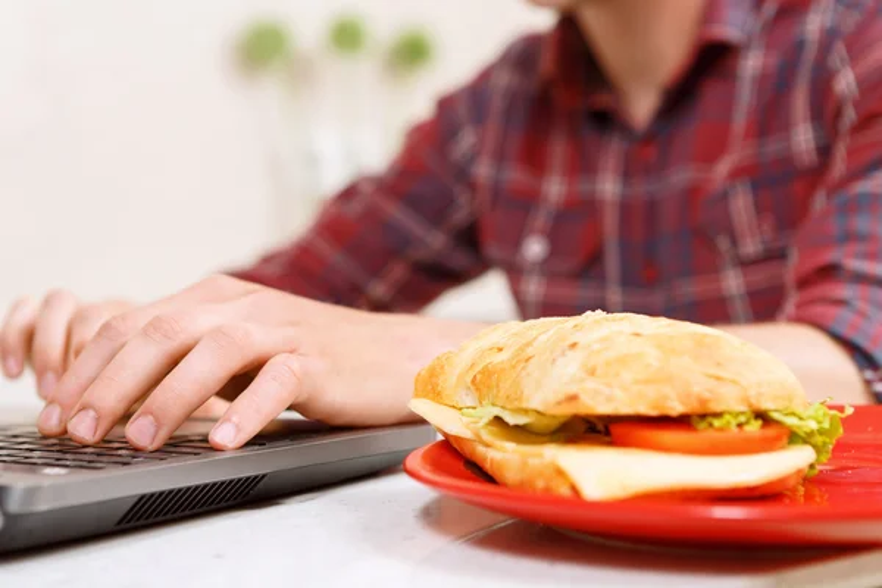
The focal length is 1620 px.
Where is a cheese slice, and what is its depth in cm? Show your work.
Location: (622, 463)
Edge pixels: (410, 407), (807, 466)
Size in pixels = √((807 - 410)² + (466 - 407)²) = 401 px
Actual size ≈ 14.3 cm
Depth = focal length × actual size / size in pixels = 1620 × 14.3 / 401 = 57.8 cm
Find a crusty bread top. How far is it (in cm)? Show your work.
Location: (609, 369)
Edge pixels: (427, 366), (794, 375)
Size in pixels = √((794 - 427)² + (375 - 366)²) = 367 px
Actual size ≈ 13.7 cm
Depth = focal length × actual size / size in pixels = 1620 × 13.7 / 367 = 60.5 cm
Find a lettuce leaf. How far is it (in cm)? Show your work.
Location: (796, 421)
Edge pixels: (693, 418), (841, 431)
Size in pixels = √((841 - 693)² + (431 - 418)²) = 149 px
Actual size ≈ 5.7 cm
Depth = focal length × actual size / size in pixels = 1620 × 5.7 / 149 = 62.0 cm
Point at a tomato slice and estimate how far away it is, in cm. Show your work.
Location: (697, 438)
Edge pixels: (610, 434), (785, 441)
Size in pixels = √((785 - 610)² + (441 - 434)²) = 175 px
Actual size ≈ 6.3 cm
Depth = focal length × actual size / size in pixels = 1620 × 6.3 / 175 = 58.3 cm
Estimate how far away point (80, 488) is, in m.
0.615
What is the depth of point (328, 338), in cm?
80.7
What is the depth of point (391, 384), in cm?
81.7
